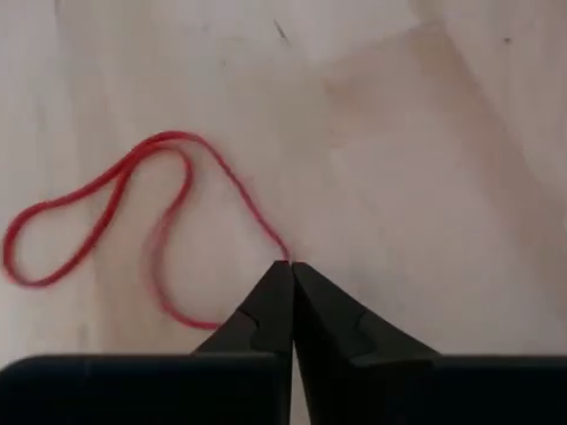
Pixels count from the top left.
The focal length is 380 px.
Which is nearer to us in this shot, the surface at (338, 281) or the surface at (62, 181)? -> The surface at (338, 281)
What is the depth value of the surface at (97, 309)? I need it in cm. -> 12.1cm
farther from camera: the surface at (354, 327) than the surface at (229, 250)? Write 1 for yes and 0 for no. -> 0
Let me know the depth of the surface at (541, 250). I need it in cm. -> 11.1cm
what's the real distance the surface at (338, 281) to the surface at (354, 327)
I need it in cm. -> 4.7cm
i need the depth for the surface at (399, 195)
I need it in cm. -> 12.0cm
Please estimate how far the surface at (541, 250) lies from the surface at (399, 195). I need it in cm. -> 4.1cm
